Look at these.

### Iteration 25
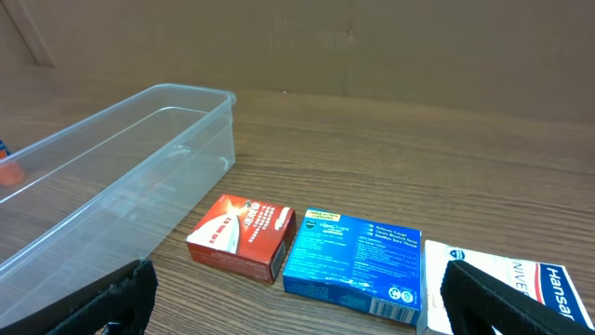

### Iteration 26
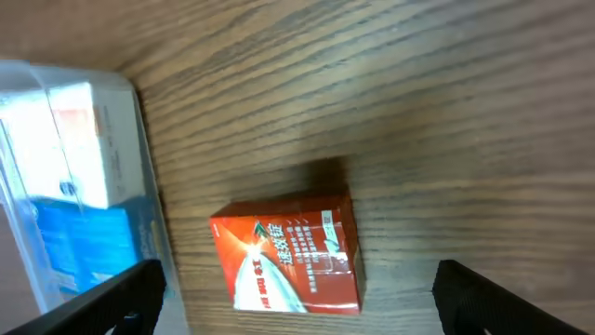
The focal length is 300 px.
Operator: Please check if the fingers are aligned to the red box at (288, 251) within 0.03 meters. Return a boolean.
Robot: False
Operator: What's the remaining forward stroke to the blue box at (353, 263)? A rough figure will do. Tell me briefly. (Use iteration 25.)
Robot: About 0.13 meters.
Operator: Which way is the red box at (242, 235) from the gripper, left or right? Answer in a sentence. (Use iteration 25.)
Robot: I'd say left.
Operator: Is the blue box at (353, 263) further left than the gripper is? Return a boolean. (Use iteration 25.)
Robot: False
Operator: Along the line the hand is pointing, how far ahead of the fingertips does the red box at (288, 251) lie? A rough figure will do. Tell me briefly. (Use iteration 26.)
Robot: Approximately 0.07 meters.
